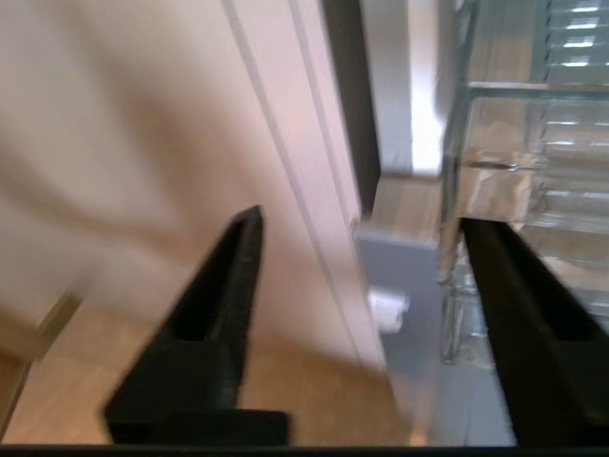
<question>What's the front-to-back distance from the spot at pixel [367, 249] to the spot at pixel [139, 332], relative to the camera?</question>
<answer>Around 79.4 centimetres</answer>
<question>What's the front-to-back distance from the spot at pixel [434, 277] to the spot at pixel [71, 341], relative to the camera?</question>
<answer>Around 84.8 centimetres</answer>
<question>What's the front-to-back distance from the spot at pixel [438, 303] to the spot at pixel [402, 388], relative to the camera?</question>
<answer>Around 33.1 centimetres</answer>
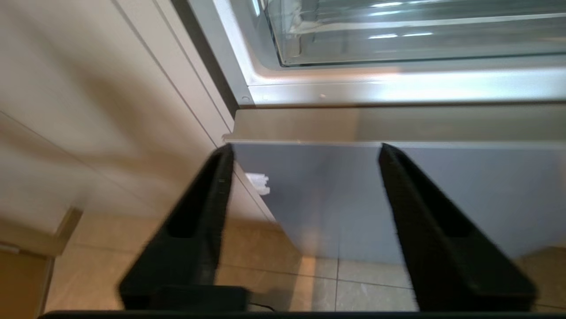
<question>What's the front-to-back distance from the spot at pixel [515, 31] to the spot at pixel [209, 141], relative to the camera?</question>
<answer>Around 23.3 centimetres</answer>
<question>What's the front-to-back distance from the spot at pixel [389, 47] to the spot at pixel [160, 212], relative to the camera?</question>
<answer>Around 71.6 centimetres</answer>
